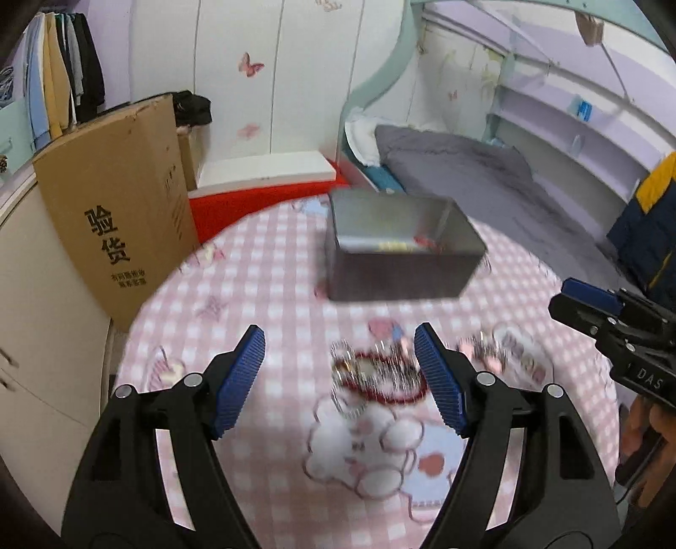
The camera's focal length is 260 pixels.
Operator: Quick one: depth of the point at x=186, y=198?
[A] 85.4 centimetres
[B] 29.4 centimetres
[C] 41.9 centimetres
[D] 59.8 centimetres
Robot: A
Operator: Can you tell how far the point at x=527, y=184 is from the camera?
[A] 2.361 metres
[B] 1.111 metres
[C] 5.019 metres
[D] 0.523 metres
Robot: B
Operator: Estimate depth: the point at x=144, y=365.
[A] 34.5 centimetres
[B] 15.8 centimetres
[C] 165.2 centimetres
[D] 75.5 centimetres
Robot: B
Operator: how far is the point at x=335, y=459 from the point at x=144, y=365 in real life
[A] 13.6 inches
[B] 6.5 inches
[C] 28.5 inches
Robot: B
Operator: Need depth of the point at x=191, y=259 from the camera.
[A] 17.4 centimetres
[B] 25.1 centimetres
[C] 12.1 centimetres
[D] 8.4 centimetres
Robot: B
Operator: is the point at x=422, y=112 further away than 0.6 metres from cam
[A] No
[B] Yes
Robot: B
